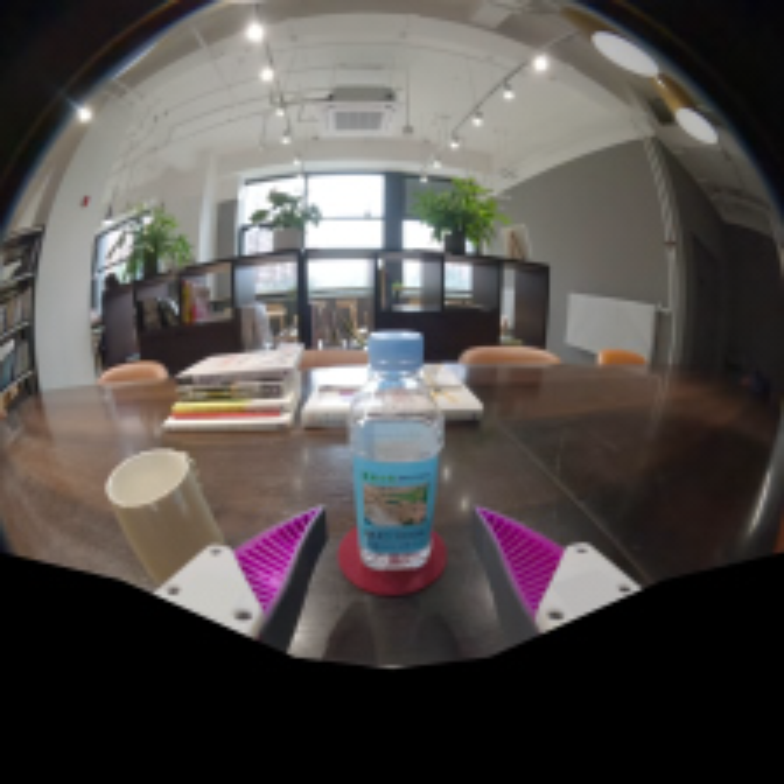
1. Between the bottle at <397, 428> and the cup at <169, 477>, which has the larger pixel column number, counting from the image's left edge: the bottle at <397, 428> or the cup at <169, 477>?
the bottle
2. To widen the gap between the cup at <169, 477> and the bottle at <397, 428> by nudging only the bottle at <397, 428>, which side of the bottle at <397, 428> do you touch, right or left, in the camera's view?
left
